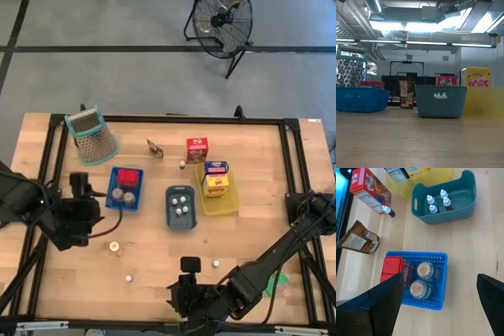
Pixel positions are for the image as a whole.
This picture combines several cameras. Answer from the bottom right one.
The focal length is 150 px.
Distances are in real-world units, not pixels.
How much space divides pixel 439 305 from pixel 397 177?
342 millimetres

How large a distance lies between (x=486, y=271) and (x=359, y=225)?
1.041 ft

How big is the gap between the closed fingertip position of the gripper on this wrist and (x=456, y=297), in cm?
24.4

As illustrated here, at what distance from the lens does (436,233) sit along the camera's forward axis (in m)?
0.395

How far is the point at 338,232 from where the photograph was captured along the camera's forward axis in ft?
1.756

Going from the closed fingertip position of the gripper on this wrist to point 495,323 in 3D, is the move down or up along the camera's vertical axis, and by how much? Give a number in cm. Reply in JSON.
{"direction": "down", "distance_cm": 1.9}

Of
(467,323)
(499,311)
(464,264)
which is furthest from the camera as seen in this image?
(464,264)

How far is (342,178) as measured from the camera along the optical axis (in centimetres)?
227.4

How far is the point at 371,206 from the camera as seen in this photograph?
17.94 inches

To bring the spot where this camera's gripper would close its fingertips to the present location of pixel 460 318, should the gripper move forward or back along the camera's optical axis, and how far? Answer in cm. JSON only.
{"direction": "forward", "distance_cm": 20.5}

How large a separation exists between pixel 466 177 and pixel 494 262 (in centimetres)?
21.2

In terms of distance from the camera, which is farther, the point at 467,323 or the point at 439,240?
the point at 439,240

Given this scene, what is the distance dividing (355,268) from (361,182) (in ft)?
0.820

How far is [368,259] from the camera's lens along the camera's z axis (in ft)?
1.525

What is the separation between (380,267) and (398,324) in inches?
6.30

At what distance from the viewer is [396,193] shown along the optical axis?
45.8cm

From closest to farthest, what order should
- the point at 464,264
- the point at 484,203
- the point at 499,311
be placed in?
the point at 499,311 < the point at 464,264 < the point at 484,203

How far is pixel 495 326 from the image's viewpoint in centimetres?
8.0

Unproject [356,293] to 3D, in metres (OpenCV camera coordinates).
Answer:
(-0.186, 0.122, 0.447)

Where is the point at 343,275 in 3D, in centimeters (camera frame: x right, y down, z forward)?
(-24.2, 7.4, 48.7)

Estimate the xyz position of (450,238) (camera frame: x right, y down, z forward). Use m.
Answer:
(0.076, -0.034, 0.376)

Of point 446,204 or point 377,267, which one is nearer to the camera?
point 446,204

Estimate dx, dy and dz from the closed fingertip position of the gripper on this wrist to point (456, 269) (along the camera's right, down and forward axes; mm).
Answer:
(70, 19, 239)

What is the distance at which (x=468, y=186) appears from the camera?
37.7 cm

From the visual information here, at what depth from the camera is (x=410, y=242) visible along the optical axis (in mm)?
421

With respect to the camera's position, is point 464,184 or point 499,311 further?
point 464,184

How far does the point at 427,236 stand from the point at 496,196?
0.638 feet
